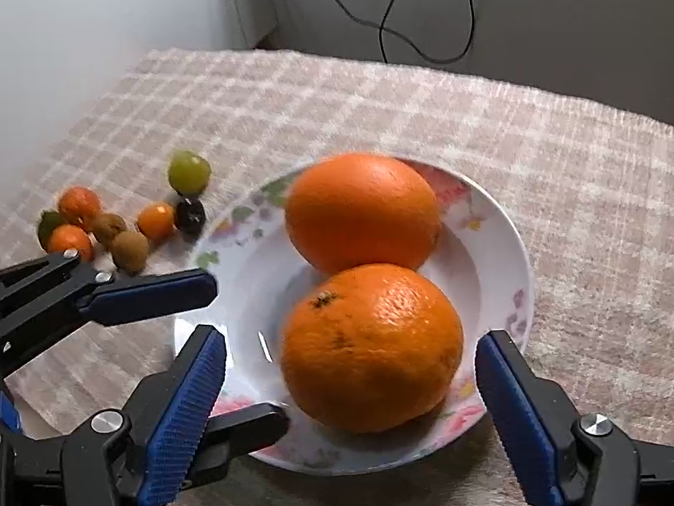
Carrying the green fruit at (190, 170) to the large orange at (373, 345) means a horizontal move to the right in the frame.
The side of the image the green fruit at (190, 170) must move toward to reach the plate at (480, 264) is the right.
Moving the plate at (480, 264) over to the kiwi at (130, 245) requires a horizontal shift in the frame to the left.
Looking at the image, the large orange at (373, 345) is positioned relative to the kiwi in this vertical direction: down.
